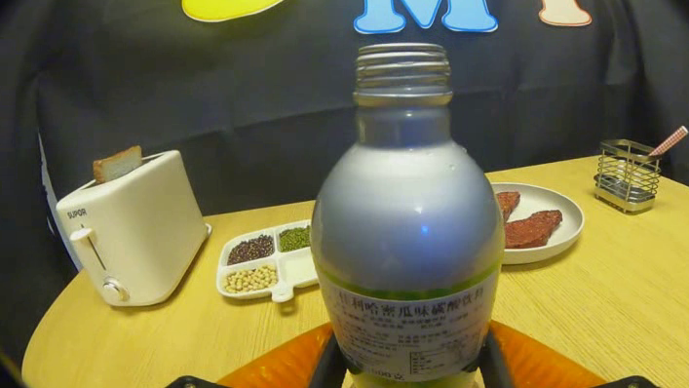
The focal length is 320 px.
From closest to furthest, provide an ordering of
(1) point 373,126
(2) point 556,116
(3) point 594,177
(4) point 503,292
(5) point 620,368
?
(1) point 373,126 → (5) point 620,368 → (4) point 503,292 → (3) point 594,177 → (2) point 556,116

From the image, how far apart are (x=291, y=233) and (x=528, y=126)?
61.4 centimetres

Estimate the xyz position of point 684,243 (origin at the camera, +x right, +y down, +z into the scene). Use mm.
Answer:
(418, 72, 221)

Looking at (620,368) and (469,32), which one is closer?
(620,368)

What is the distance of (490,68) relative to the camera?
61.1 cm

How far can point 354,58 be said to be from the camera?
1.880ft

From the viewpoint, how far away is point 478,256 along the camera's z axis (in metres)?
0.08

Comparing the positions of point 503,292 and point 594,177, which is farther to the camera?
point 594,177

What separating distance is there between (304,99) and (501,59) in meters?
0.45

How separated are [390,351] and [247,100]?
585 mm

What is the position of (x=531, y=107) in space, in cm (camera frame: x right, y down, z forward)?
(43.8, -24.6, 64.7)

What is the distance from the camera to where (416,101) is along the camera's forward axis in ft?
0.25

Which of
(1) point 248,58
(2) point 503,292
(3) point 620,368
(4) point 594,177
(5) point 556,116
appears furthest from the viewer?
(5) point 556,116

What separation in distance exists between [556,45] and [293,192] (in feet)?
2.48

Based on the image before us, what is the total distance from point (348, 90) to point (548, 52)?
0.52 m

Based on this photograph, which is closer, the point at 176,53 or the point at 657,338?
the point at 657,338

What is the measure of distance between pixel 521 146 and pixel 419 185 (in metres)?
0.73

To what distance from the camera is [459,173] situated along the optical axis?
0.08 metres

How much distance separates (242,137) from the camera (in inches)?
23.22

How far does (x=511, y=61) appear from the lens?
1.995 ft

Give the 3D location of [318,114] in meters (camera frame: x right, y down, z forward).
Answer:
(-0.055, -0.173, 0.595)

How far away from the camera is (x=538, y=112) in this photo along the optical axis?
2.134 ft

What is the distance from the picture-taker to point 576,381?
2.56 inches
